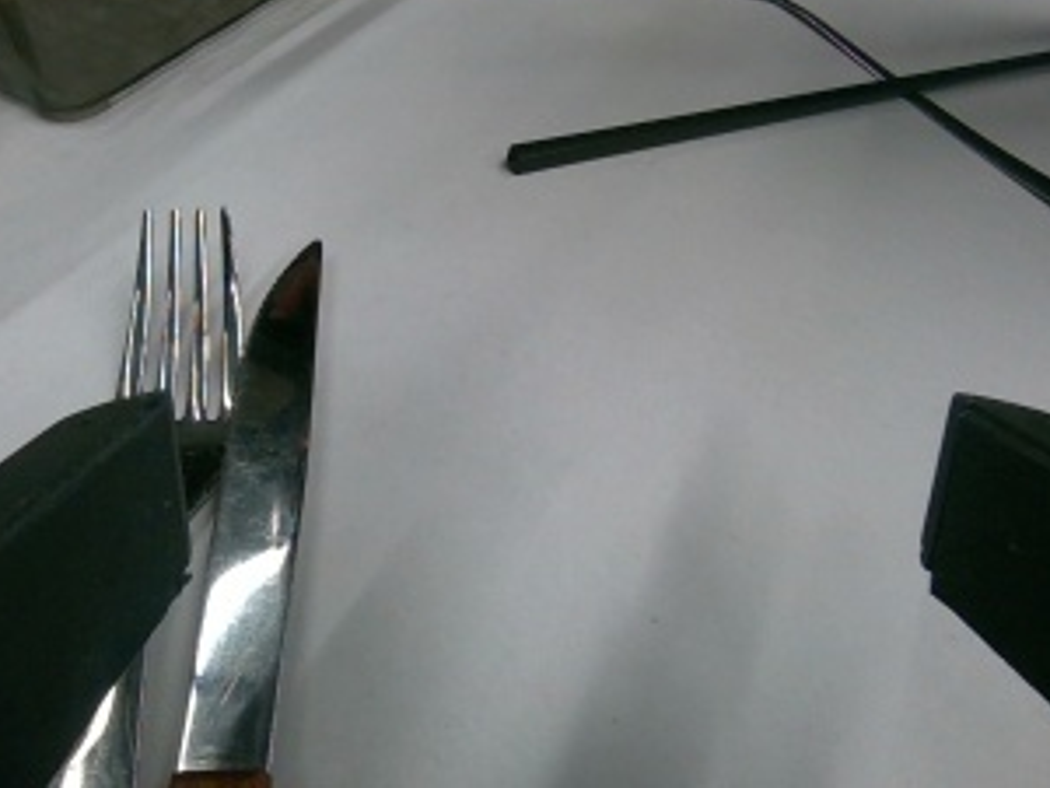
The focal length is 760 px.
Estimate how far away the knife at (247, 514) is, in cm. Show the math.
Real size ≈ 1.4 cm
Endpoints: (214, 511), (294, 520)
Size in the image = √((294 − 214)² + (520 − 511)²) = 81 px
Depth = focal length × real size / size in the image = 760 × 1.4 / 81 = 13.1 cm
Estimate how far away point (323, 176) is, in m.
0.192
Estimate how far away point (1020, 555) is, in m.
0.065
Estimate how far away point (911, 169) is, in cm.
22.0
